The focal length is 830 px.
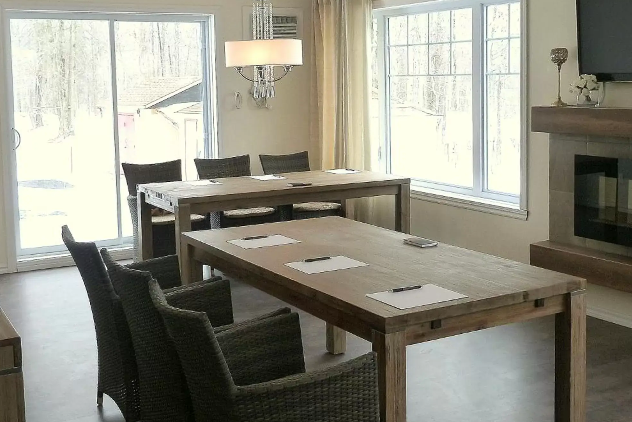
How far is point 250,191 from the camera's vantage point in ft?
17.9

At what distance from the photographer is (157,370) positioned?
9.83 ft

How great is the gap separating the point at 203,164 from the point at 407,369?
294cm

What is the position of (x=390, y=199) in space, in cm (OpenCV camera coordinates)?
(63, -10, 700)

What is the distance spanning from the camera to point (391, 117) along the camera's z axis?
7.24 meters

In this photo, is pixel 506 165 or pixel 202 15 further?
pixel 202 15

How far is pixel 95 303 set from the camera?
3405 mm

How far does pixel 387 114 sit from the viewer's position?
7249mm

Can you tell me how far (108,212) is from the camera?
714 centimetres

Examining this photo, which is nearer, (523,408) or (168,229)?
(523,408)

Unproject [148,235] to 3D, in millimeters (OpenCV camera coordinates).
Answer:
(-1181, 172, 5879)

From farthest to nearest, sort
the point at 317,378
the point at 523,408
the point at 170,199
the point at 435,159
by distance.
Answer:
the point at 435,159 → the point at 170,199 → the point at 523,408 → the point at 317,378

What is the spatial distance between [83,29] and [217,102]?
1305mm

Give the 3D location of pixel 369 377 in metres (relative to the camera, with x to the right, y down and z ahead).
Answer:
(0.16, 0.49, 2.46)

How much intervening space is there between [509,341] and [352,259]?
1.65m

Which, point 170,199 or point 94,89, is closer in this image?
point 170,199

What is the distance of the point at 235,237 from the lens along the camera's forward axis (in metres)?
3.93

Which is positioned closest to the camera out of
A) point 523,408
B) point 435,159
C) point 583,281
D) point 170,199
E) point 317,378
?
point 317,378

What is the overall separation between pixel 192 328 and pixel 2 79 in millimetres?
4868

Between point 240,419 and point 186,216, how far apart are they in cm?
303

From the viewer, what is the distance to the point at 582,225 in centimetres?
510

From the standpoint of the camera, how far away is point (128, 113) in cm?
713

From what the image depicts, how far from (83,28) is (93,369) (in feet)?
11.7
